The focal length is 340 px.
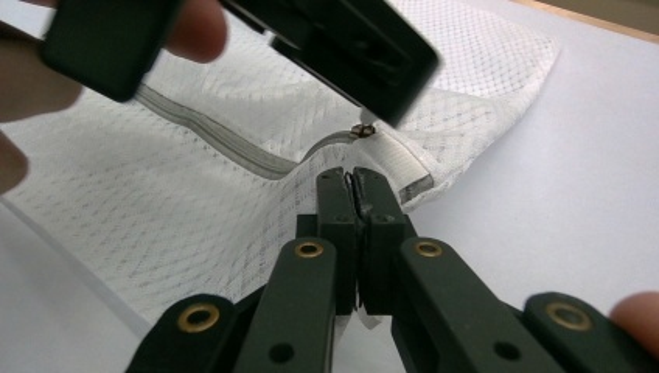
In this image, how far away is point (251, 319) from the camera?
62 mm

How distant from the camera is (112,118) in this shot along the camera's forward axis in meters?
0.203

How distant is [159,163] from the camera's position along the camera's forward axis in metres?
0.184

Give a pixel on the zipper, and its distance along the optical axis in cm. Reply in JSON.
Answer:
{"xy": [233, 151], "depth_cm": 18.9}

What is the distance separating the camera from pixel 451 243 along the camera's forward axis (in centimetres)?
16.2

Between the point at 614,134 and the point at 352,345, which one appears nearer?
the point at 352,345

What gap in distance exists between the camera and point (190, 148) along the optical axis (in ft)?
0.629

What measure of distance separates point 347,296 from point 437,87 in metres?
0.201

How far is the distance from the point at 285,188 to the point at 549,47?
27.8 centimetres

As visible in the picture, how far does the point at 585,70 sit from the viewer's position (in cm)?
27.4

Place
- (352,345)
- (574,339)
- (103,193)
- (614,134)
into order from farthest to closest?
(614,134), (103,193), (352,345), (574,339)

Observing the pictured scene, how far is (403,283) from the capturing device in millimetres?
69

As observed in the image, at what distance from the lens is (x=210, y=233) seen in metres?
0.162

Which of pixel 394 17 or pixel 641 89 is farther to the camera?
pixel 641 89

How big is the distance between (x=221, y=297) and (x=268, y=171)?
0.417 ft

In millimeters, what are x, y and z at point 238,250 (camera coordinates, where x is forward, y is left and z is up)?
(153, 41, -29)

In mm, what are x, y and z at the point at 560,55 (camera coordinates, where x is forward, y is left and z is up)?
(287, -198, 112)
